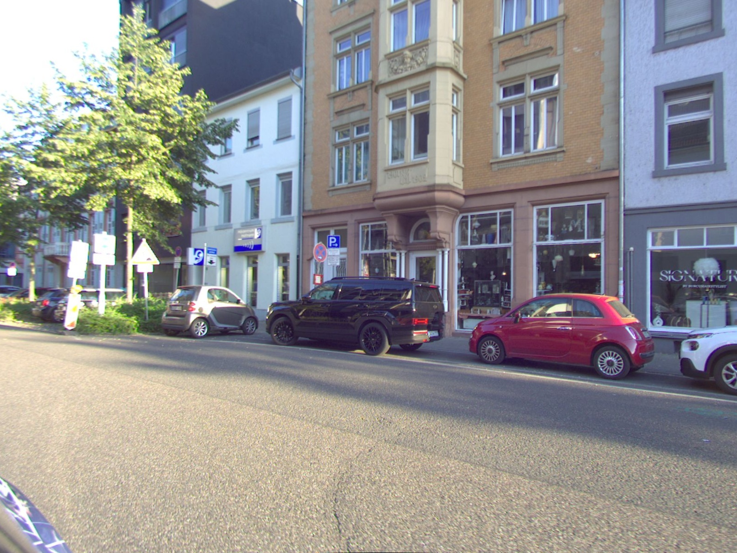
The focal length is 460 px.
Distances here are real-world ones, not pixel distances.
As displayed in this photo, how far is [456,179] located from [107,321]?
11.8m

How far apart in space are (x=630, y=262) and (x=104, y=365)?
11.9 meters

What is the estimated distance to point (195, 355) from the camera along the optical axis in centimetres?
993

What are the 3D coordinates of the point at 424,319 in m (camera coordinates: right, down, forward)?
(1.25, 0.91, 10.05)

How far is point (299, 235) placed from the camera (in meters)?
19.0

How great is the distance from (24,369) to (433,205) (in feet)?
34.2

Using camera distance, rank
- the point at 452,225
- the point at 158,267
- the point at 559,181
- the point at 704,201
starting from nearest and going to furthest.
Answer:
the point at 704,201 → the point at 559,181 → the point at 452,225 → the point at 158,267

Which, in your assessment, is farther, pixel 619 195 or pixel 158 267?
pixel 158 267

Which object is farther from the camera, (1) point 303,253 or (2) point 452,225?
(1) point 303,253

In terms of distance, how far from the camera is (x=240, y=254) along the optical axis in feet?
70.8

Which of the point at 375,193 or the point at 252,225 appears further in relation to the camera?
the point at 252,225

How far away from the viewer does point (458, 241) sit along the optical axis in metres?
14.8

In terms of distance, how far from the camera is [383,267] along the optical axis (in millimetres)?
18829

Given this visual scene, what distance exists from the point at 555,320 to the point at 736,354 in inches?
108

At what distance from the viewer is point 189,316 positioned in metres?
13.4

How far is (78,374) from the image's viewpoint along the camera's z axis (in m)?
7.47

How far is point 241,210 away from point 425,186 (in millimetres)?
11066

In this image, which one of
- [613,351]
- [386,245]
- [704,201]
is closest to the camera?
[613,351]

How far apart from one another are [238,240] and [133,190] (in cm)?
515

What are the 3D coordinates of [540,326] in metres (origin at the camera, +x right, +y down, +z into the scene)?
(3.32, 0.92, 8.77)

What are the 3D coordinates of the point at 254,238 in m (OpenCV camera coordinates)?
(-5.06, -1.67, 20.68)

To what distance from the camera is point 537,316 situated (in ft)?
29.4

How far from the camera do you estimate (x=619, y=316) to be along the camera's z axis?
26.3ft
